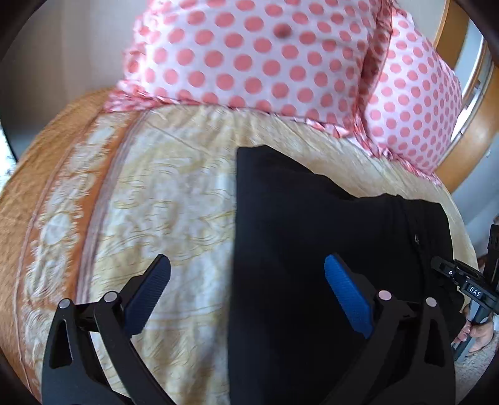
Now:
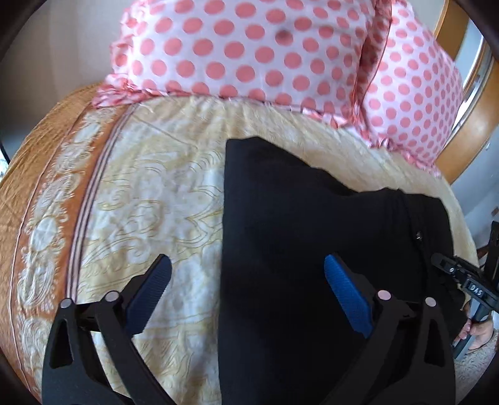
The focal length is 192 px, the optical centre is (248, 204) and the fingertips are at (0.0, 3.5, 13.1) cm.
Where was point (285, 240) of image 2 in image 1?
[291, 238]
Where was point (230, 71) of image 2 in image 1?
[239, 83]
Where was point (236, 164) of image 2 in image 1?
[246, 170]
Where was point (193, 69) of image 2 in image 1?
[204, 80]
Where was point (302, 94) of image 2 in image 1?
[306, 106]
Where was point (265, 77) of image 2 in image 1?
[272, 89]
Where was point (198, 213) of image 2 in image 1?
[210, 214]
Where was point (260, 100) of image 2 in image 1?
[266, 111]
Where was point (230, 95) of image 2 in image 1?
[238, 106]
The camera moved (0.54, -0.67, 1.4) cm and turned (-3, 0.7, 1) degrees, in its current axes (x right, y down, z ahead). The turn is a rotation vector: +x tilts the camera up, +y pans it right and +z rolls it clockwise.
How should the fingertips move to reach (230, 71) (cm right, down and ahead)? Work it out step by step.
In image 1: (239, 83)
Lens distortion: too large to triangulate
Estimated depth ≈ 23.2 cm
Right of the camera ≈ -2.7 cm
Down from the camera ≈ -19.4 cm
Offset = (right, down, depth) − fingertips = (-2.7, -19.4, 23.2) − (0.0, 3.5, 13.1) = (-2.7, -22.9, 10.1) cm
Is that point where the fingertips would close? no
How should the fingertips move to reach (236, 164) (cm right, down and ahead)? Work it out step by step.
In image 1: (246, 170)
Lens distortion: small
Without the rotation = (246, 170) rotated by (3, -0.7, -1) degrees = (243, 160)
Disparity in x = 243 − 236 = 7 px, too small to triangulate
Estimated depth ≈ 15.3 cm
Right of the camera = (x − centre x) × depth ÷ focal length = (236 − 248) × 15.3 ÷ 192 = -1.0 cm
Down from the camera = (y − centre y) × depth ÷ focal length = (164 − 204) × 15.3 ÷ 192 = -3.2 cm
Offset = (right, down, depth) − fingertips = (-1.0, -3.2, 15.3) − (0.0, 3.5, 13.1) = (-1.0, -6.7, 2.2) cm
Is that point where the fingertips would close? no
